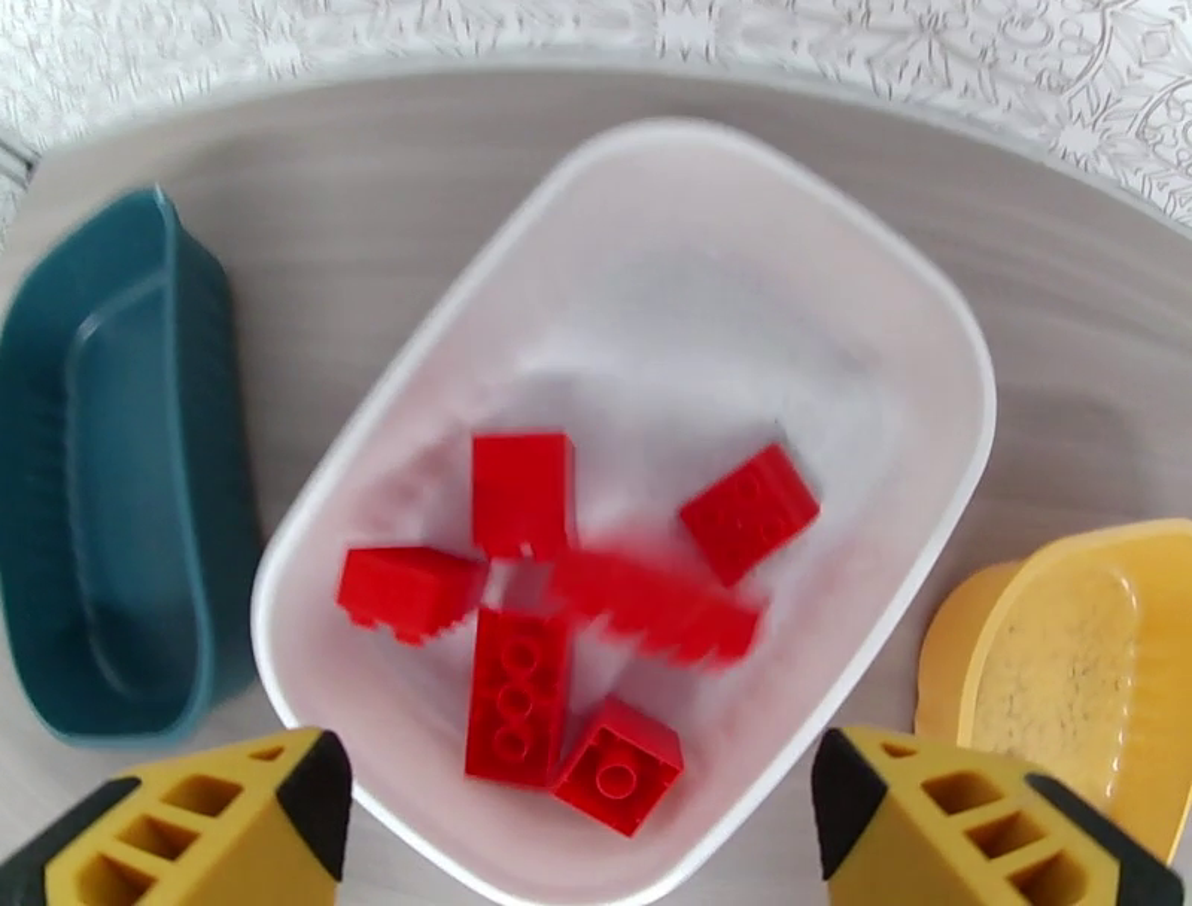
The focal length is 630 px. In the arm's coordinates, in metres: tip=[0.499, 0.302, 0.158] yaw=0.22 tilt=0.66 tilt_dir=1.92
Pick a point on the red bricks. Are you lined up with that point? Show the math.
Red bricks: pixel (519, 678)
Where the gripper would land if lowered vertically: (639, 656)
Offset right in the picture ≈ -0.040 m
Offset up in the picture ≈ -0.005 m
Picture right, in the arm's axes = (cos(yaw), sin(yaw)) = (cos(0.22), sin(0.22)) = (0.976, 0.218)
Picture up, in the arm's axes = (-sin(yaw), cos(yaw)) = (-0.218, 0.976)
Move = offset right × picture right + offset up × picture up = -0.040 × (0.976, 0.218) + (-0.005) × (-0.218, 0.976) = (-0.038, -0.014) m
Target = tip + move = (0.499, 0.302) + (-0.038, -0.014) = (0.461, 0.288) m
Length of the move = √((-0.038)² + (-0.014)²) = 0.040 m
Lined up (within 0.02 m)? 0.040 ≥ 0.02, so no
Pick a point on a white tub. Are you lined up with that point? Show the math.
White tub: pixel (894, 343)
Where the gripper would land if lowered vertically: (639, 656)
Offset right in the picture ≈ 0.088 m
Offset up in the picture ≈ 0.100 m
Picture right, in the arm's axes = (cos(yaw), sin(yaw)) = (cos(0.22), sin(0.22)) = (0.976, 0.218)
Picture up, in the arm's axes = (-sin(yaw), cos(yaw)) = (-0.218, 0.976)
Move = offset right × picture right + offset up × picture up = 0.088 × (0.976, 0.218) + 0.100 × (-0.218, 0.976) = (0.064, 0.117) m
Target = tip + move = (0.499, 0.302) + (0.064, 0.117) = (0.563, 0.419) m
Length of the move = √(0.064² + 0.117²) = 0.133 m
Lined up (within 0.02 m)? 0.133 ≥ 0.02, so no
